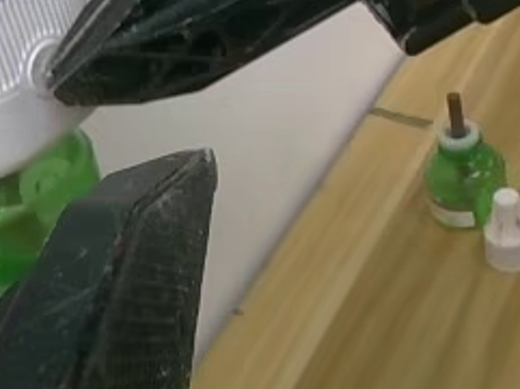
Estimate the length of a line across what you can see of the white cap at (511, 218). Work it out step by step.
True size ≈ 4.2 cm
Endpoints: (511, 189), (511, 271)
Size in pixels = 271 − 189 = 82 px
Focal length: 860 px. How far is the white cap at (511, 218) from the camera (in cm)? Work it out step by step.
Distance = focal length × true size / size in pixels = 860 × 4.2 / 82 = 44.0 cm
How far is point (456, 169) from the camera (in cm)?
47.4
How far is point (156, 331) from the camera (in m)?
0.076
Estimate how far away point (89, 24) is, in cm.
16.7
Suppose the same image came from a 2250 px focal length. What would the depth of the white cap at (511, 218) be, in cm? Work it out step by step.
Distance = focal length × true size / size in pixels = 2250 × 4.2 / 82 = 115.2 cm
